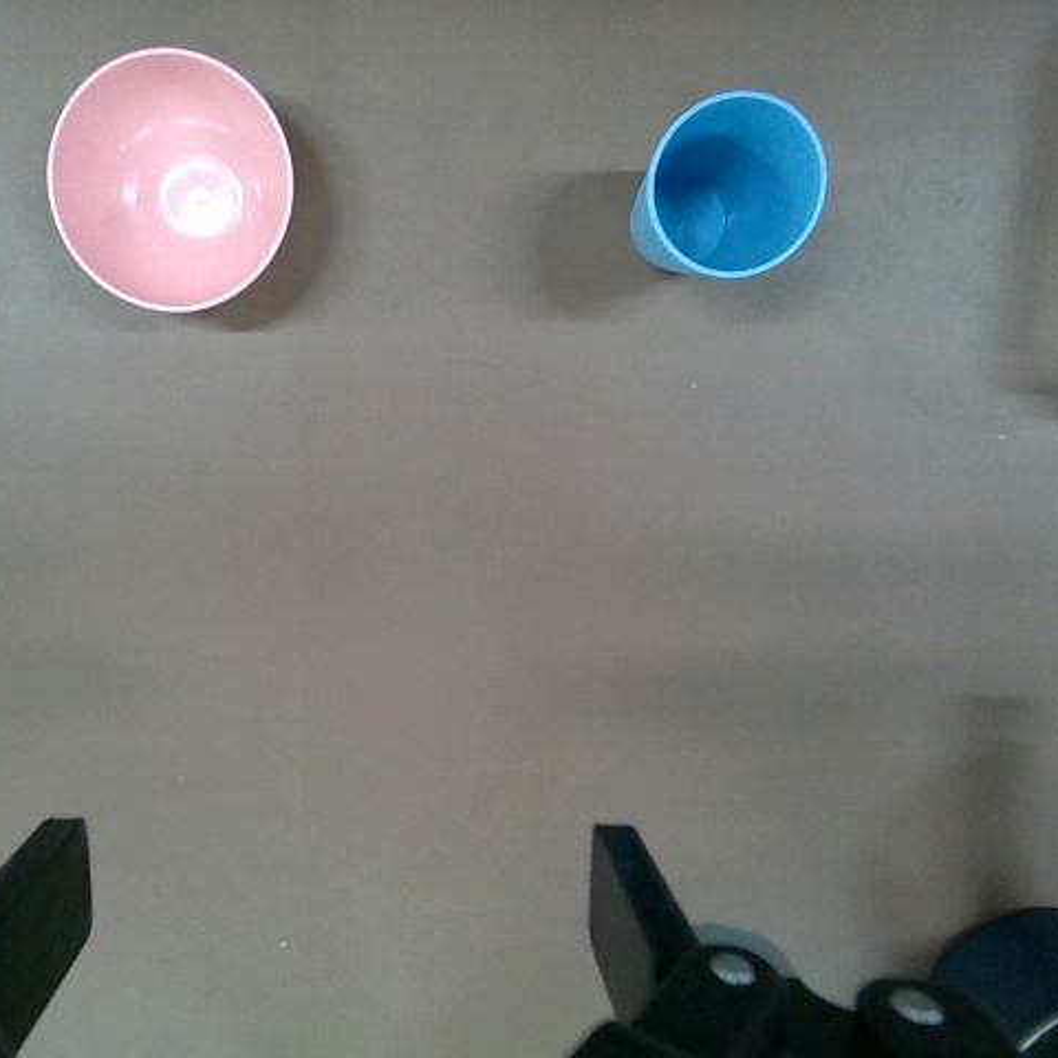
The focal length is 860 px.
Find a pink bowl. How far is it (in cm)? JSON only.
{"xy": [170, 177], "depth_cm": 50.4}
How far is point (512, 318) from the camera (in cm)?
51.6
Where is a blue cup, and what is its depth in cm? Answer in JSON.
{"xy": [730, 203], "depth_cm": 48.2}
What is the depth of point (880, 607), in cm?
53.4
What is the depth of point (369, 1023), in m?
0.614
